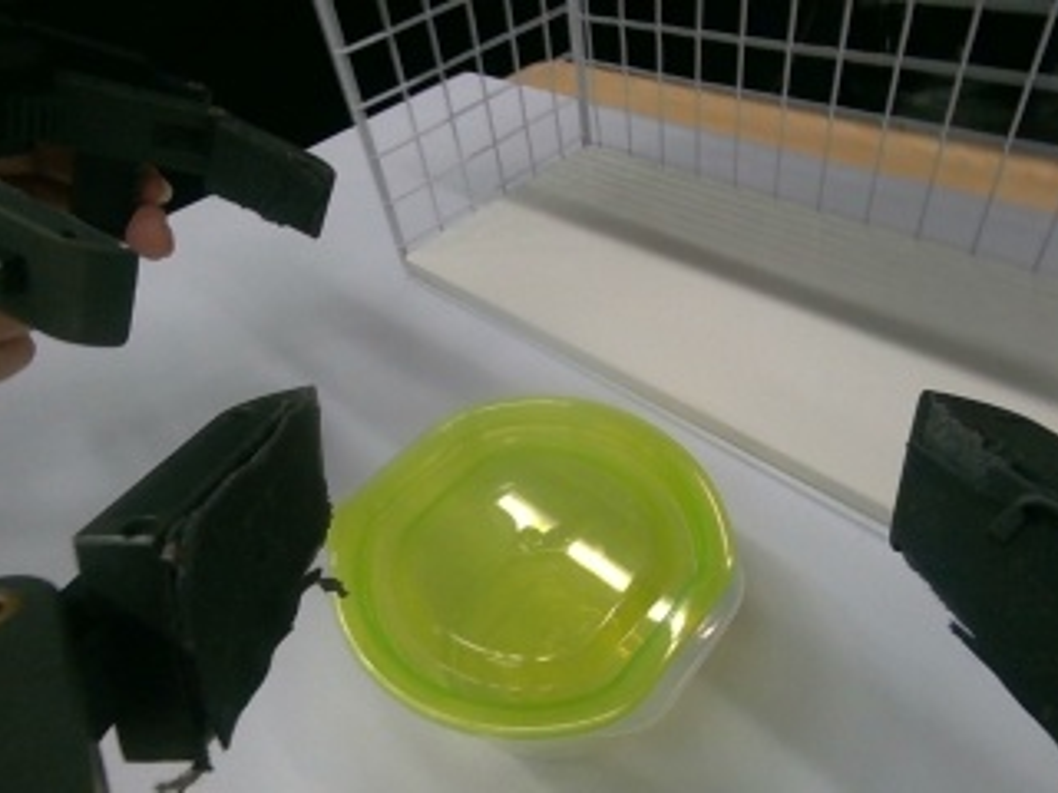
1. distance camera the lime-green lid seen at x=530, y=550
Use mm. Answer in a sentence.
Looking through the camera, the lime-green lid seen at x=530, y=550 is about 197 millimetres away.
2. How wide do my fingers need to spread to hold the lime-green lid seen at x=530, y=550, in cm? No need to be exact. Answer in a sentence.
To fit around the lime-green lid seen at x=530, y=550, the fingers should spread 10 centimetres.
